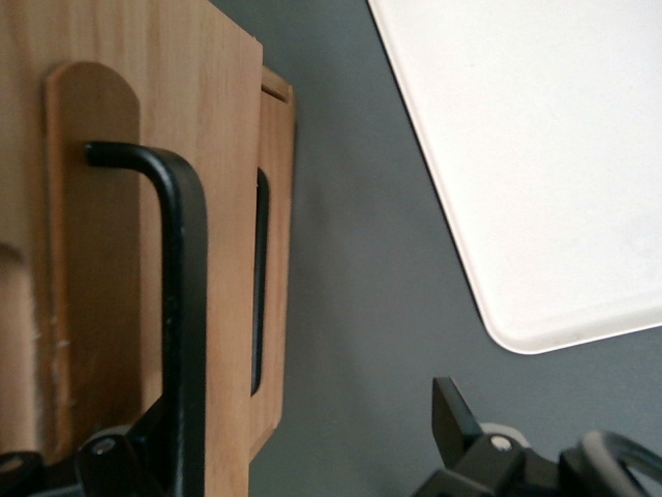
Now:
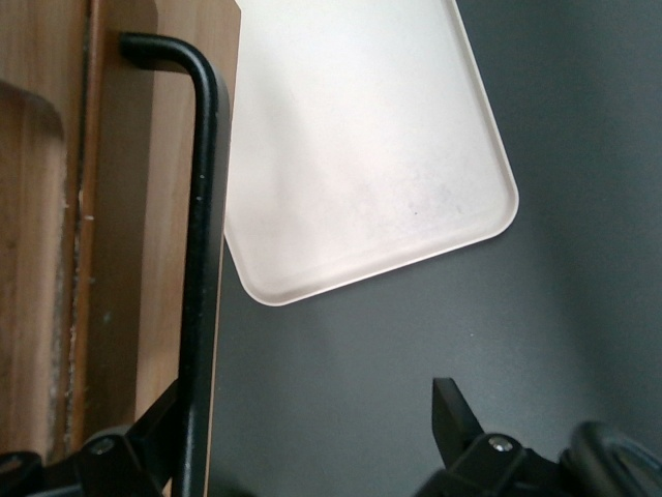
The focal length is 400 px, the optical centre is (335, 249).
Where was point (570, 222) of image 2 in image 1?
out of view
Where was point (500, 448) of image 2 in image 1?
on the gripper
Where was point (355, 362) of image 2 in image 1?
[623, 422]
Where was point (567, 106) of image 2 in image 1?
out of view
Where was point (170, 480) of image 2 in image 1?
on the gripper
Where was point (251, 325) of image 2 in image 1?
[492, 372]
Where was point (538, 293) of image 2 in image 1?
out of view
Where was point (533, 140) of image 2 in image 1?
out of view
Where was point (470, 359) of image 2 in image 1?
out of view
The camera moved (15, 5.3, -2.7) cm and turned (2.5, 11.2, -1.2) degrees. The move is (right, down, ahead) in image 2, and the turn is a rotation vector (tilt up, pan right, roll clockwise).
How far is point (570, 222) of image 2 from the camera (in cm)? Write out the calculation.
Match in image 1: out of view, so can't triangulate
Depth ≈ 36.4 cm
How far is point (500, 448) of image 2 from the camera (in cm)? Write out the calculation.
Match in image 1: it moves with the camera, so can't triangulate
Depth ≈ 9.3 cm
